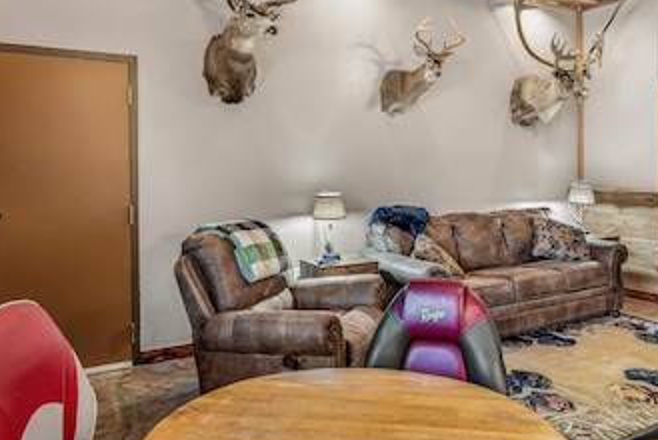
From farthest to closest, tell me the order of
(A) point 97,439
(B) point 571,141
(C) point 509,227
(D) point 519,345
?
1. (B) point 571,141
2. (C) point 509,227
3. (D) point 519,345
4. (A) point 97,439

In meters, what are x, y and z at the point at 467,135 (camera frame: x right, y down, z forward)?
(1.34, -0.83, 5.37)

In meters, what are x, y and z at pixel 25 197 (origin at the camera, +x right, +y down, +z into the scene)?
(-1.88, -0.16, 3.60)

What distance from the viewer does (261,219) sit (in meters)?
4.38

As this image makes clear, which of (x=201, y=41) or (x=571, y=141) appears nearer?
(x=201, y=41)

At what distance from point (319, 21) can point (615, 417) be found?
133 inches

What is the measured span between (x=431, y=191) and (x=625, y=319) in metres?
1.93

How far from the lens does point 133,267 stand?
3.96 meters

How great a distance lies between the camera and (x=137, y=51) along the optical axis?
3835mm

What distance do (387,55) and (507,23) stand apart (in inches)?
61.0

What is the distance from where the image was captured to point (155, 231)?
4.02 metres

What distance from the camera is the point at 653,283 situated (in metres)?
5.50

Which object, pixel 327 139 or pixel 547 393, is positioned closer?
pixel 547 393

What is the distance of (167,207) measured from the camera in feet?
13.2

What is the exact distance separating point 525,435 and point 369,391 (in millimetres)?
437

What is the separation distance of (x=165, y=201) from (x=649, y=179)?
15.1 ft

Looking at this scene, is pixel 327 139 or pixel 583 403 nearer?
pixel 583 403

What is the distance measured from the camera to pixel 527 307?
14.3 feet

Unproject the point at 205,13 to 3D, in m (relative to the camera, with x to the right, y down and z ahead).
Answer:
(-0.90, -1.51, 4.02)

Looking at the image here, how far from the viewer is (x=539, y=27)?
5.74m

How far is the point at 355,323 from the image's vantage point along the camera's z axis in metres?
3.18

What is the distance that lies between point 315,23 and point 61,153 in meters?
2.13

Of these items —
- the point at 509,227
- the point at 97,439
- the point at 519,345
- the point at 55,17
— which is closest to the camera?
the point at 97,439
